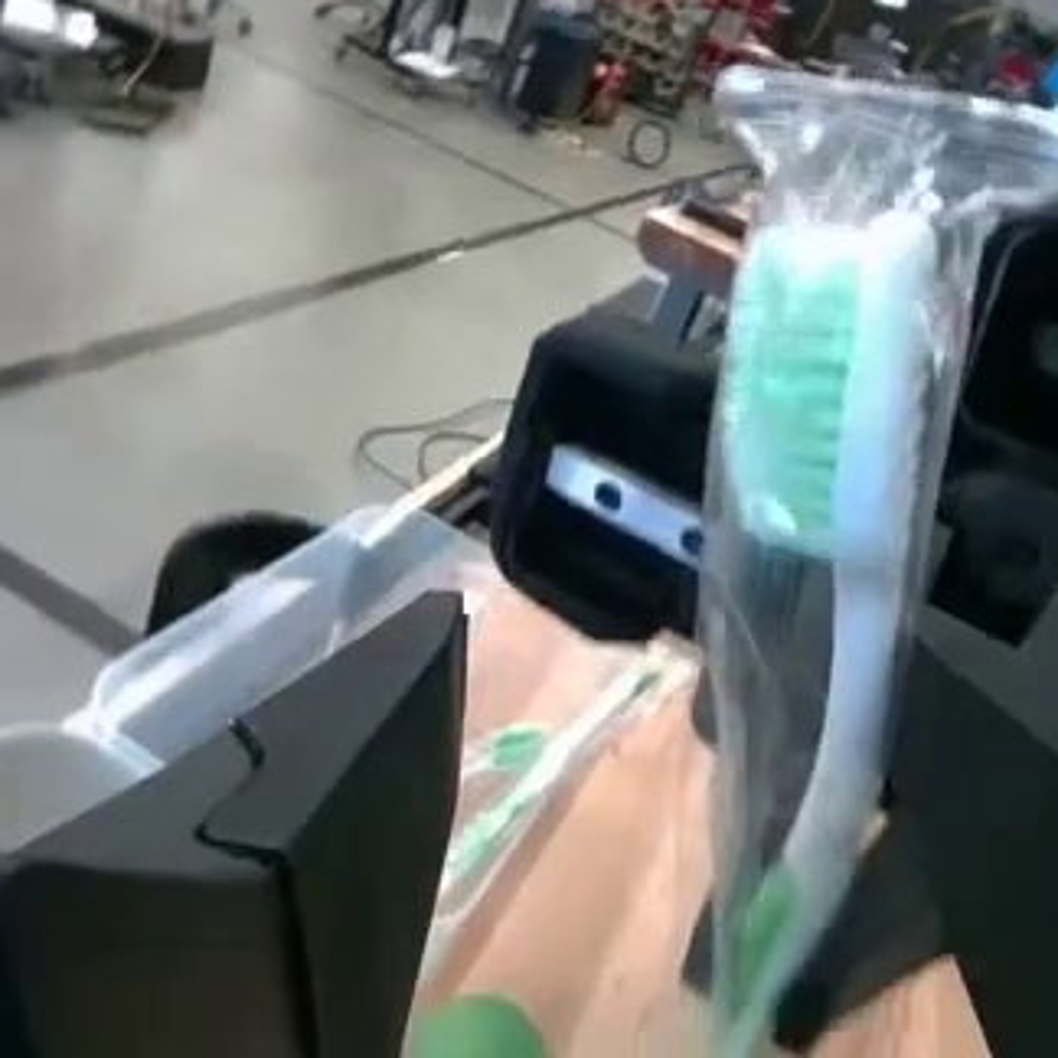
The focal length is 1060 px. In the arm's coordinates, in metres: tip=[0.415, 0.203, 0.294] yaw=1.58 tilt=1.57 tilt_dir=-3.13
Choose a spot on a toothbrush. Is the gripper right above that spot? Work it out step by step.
Toothbrush: pixel (840, 370)
Spot straight below the gripper: (672, 662)
Offset right in the picture ≈ 0.003 m
Offset up in the picture ≈ -0.002 m
Picture right, in the arm's axes = (cos(yaw), sin(yaw)) = (cos(1.58), sin(1.58)) = (-0.009, 1.000)
Picture up, in the arm's axes = (-sin(yaw), cos(yaw)) = (-1.000, -0.009)
Move = offset right × picture right + offset up × picture up = 0.003 × (-0.009, 1.000) + (-0.002) × (-1.000, -0.009) = (0.002, 0.003) m
Target = tip + move = (0.415, 0.203) + (0.002, 0.003) = (0.417, 0.206) m
Length of the move = √(0.002² + 0.003²) = 0.004 m
Lined up (within 0.02 m)? 0.004 < 0.02, so yes
